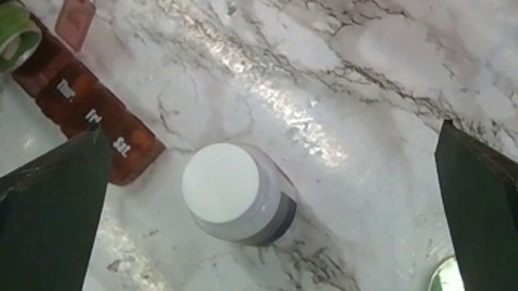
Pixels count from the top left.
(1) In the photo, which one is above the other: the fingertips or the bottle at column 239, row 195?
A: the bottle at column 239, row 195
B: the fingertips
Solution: B
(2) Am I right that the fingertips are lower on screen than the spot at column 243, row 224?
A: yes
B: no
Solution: B
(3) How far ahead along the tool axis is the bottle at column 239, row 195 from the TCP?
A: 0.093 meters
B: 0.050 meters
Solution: B
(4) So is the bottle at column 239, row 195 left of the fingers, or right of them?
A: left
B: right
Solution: A
